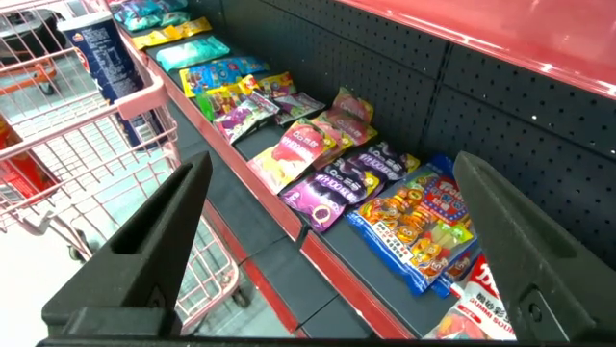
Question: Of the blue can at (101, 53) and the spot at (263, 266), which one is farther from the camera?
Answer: I think the spot at (263, 266).

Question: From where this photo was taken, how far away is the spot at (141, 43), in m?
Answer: It's roughly 1.095 m from the lens.

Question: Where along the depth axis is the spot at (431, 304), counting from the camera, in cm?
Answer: The camera is 44.8 cm from the spot at (431, 304).

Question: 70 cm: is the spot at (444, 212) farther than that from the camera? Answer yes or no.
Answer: No

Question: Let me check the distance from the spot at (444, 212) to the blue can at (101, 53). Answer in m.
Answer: They're about 0.554 m apart.

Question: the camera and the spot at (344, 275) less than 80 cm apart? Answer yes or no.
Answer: Yes

